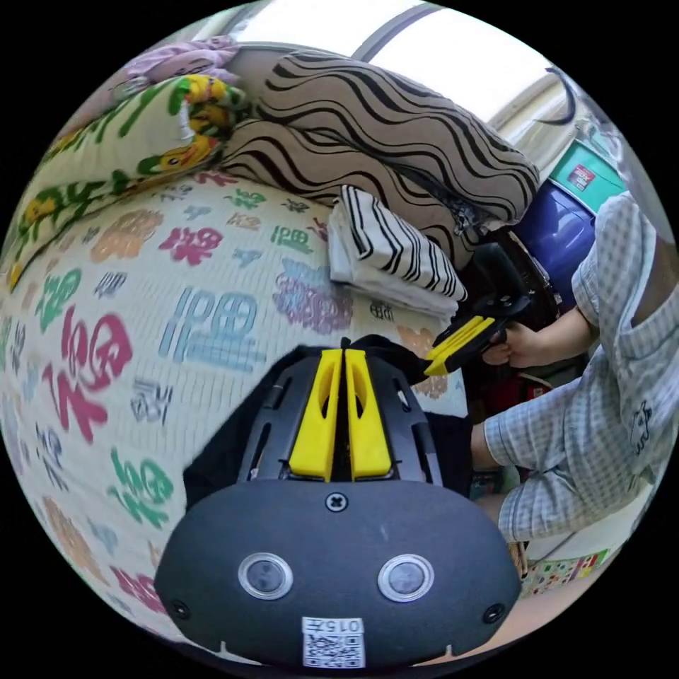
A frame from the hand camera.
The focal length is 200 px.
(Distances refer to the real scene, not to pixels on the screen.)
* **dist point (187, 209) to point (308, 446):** 58 cm
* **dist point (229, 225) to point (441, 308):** 58 cm
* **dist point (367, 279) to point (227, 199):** 45 cm
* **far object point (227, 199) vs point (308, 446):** point (227, 199)
